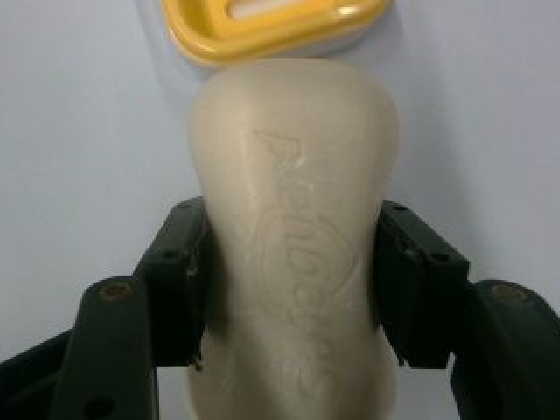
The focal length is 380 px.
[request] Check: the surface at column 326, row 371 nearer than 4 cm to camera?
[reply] no
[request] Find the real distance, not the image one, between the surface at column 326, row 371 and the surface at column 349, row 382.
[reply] Close to 0.5 cm.
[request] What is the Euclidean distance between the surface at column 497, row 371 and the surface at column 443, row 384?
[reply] Roughly 15.9 cm in a straight line.
